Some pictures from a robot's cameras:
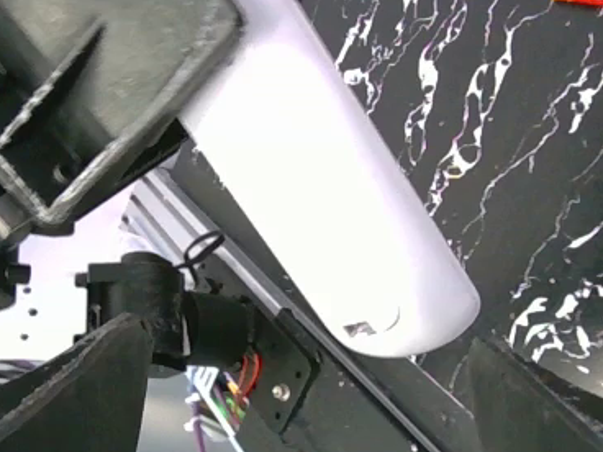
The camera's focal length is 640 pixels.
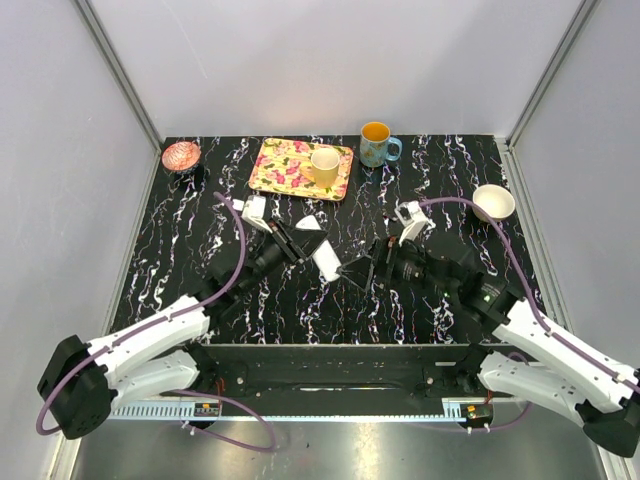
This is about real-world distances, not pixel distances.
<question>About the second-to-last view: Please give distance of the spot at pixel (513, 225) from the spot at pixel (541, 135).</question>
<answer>56mm</answer>
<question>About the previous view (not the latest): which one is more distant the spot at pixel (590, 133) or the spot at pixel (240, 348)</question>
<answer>The spot at pixel (240, 348)</answer>
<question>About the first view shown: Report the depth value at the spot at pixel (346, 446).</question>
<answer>451mm</answer>
